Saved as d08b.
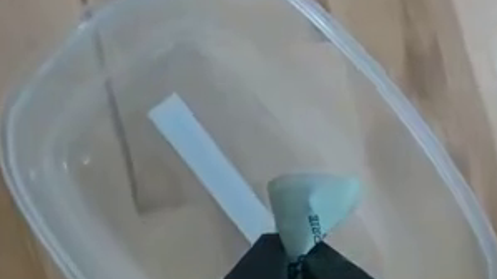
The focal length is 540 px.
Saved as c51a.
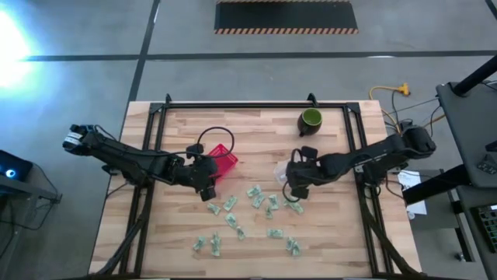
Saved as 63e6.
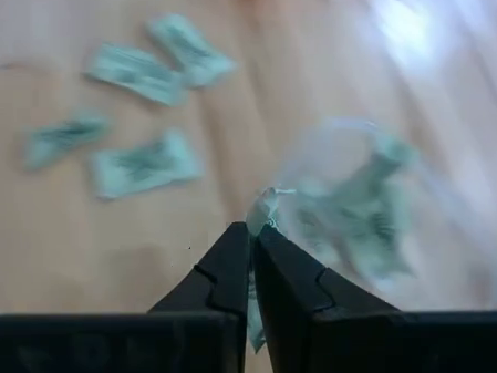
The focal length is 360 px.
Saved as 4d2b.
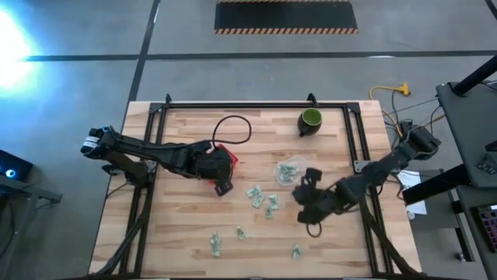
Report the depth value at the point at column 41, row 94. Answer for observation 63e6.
20.8cm
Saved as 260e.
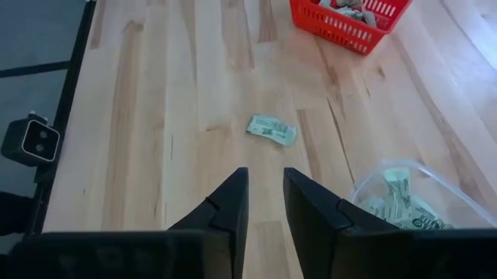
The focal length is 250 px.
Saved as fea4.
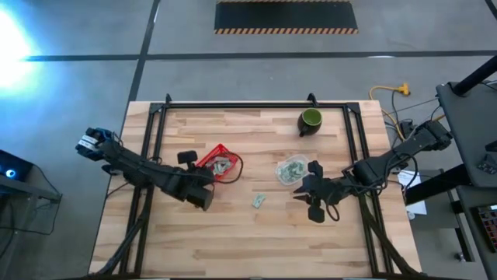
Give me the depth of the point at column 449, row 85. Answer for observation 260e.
33.2cm
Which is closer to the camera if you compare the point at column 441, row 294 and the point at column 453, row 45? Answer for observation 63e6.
The point at column 441, row 294
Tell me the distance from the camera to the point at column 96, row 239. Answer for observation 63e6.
19.6cm
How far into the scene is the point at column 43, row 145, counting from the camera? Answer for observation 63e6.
19.4cm
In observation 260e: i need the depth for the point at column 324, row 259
6.8cm
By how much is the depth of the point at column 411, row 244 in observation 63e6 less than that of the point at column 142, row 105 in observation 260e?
9.7cm
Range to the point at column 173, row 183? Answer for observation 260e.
30.2cm
